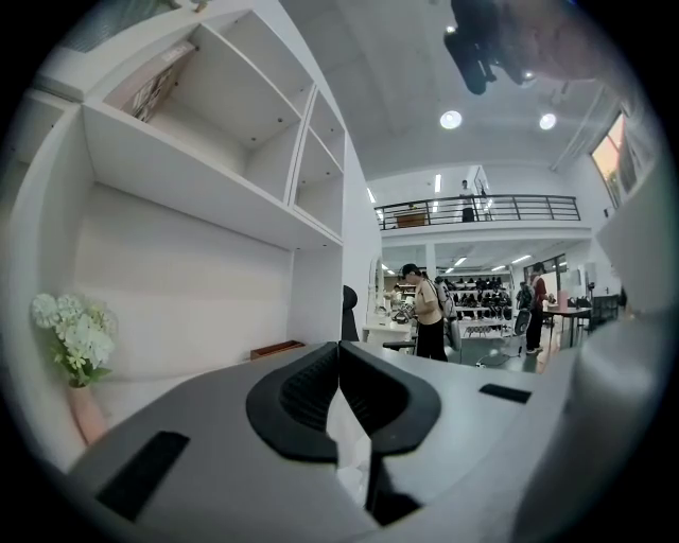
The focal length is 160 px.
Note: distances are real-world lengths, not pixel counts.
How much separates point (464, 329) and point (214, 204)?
4.743 metres

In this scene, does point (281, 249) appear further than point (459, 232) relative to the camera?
No

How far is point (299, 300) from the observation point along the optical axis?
62.0cm

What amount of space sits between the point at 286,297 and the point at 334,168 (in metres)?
0.558

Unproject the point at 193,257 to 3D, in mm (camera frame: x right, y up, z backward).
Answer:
(-377, 30, -330)

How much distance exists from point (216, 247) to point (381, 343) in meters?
1.515

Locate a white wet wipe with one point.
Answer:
(347, 425)

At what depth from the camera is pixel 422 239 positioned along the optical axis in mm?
3746

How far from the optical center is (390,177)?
4.268 meters

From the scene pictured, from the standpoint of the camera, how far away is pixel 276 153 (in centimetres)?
36.7

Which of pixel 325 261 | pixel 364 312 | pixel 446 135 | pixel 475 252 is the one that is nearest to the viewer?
pixel 325 261

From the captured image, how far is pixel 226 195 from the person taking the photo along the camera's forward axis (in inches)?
10.00

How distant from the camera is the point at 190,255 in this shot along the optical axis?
0.322 metres

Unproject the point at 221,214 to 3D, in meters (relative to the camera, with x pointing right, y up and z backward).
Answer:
(-0.286, 0.132, -0.327)

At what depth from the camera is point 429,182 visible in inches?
157.95

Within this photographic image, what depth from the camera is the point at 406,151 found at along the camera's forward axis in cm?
354.3

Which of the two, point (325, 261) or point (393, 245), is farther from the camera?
point (393, 245)

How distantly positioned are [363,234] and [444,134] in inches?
161.56
